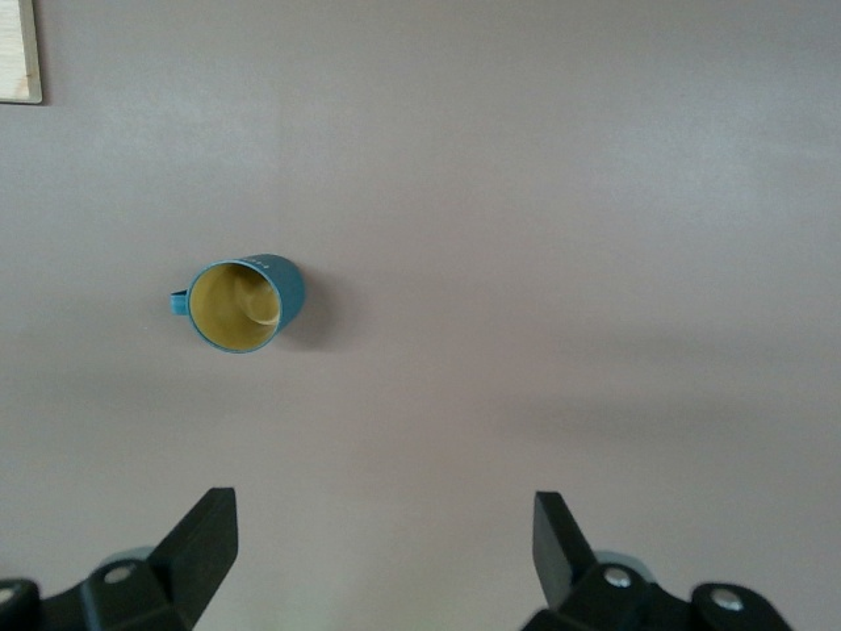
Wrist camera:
Question: How long is a straight line from the fingertips to the cup at [243, 303]?
(A) 0.227 m
(B) 0.125 m
(C) 0.069 m
(D) 0.411 m
Answer: D

